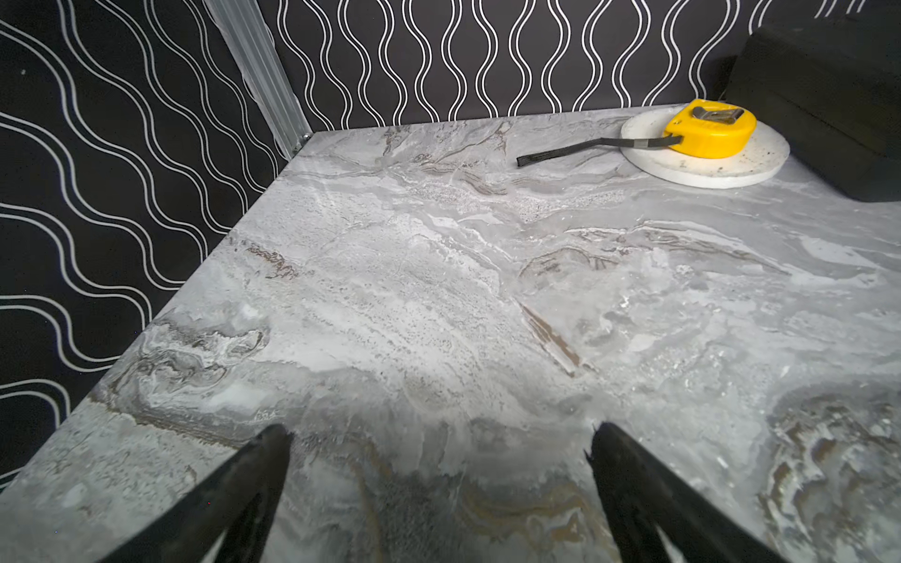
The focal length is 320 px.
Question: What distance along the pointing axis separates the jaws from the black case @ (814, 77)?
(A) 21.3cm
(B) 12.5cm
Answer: (A)

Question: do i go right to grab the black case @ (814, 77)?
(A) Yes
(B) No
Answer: (A)

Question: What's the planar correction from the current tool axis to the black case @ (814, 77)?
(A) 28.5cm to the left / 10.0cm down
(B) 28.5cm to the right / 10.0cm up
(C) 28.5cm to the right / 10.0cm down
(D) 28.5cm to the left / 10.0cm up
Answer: (B)

